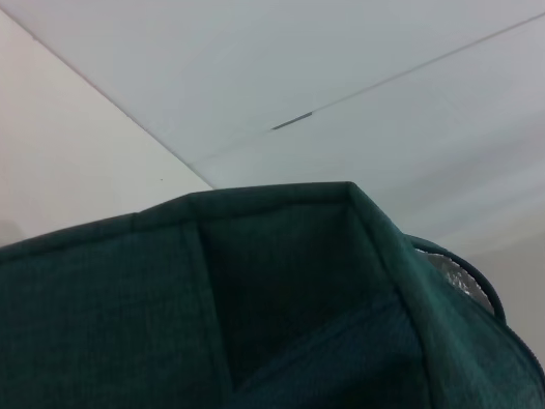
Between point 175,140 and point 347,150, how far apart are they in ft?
0.757

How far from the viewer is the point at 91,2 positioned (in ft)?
1.462

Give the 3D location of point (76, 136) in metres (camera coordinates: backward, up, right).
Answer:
(-0.447, 0.048, -0.138)

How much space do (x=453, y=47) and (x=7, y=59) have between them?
0.412 meters

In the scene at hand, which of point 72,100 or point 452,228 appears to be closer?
point 72,100

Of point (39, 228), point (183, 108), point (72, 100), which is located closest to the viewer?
point (39, 228)

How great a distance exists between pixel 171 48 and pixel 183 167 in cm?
19.7

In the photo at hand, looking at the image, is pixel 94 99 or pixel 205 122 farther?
pixel 205 122

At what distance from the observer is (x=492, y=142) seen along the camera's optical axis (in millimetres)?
871

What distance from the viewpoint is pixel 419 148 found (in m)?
0.827

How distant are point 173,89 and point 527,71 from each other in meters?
0.399

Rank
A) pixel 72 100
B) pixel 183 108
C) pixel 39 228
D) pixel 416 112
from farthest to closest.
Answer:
pixel 416 112
pixel 183 108
pixel 72 100
pixel 39 228

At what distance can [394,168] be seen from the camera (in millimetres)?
870

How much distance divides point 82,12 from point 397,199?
64.4 cm

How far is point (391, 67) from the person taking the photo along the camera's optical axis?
625 millimetres

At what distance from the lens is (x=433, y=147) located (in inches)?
33.03

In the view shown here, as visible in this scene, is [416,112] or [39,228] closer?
[39,228]

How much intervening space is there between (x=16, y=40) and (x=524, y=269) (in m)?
1.280

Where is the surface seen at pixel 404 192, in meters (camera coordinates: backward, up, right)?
(-0.968, 0.019, 0.202)

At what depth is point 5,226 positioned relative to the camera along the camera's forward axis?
0.322m

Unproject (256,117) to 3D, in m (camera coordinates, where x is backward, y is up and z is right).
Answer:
(-0.648, 0.090, -0.017)

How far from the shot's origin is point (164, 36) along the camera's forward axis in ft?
1.632

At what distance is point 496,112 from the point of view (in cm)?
78.3
